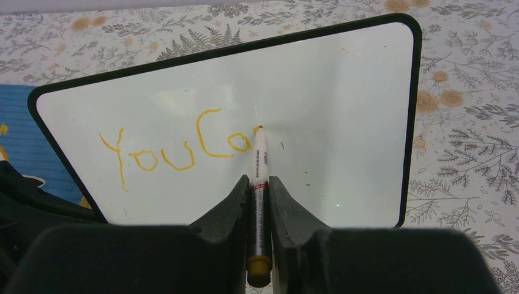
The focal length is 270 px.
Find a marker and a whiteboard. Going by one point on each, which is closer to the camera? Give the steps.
Marker: pixel (258, 264), depth ≈ 9.0 cm
Whiteboard: pixel (146, 125), depth ≈ 21.4 cm
Compare the depths: 9.0 < 21.4
Closer to the camera: marker
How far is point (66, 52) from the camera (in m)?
0.504
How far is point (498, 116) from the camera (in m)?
0.347
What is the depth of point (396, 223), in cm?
26.7
